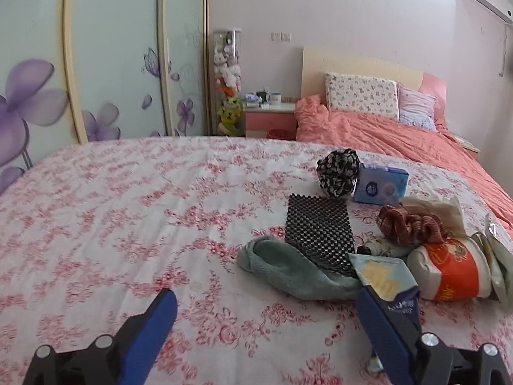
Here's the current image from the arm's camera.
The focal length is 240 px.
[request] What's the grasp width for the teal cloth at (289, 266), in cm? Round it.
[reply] 3
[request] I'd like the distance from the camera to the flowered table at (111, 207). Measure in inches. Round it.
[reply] 12
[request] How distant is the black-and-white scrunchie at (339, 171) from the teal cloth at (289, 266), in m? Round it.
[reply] 0.16
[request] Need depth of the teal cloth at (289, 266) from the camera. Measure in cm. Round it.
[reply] 21
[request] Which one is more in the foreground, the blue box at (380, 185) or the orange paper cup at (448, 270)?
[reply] orange paper cup
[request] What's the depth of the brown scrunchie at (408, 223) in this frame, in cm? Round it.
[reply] 22
